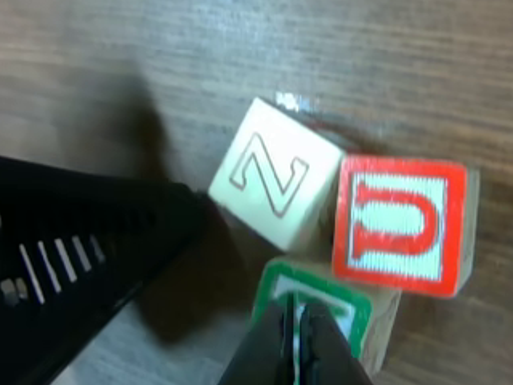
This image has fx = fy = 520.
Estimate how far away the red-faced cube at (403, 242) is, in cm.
11.8
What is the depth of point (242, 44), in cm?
17.5
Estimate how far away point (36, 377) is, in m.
0.114
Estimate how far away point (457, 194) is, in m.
0.113
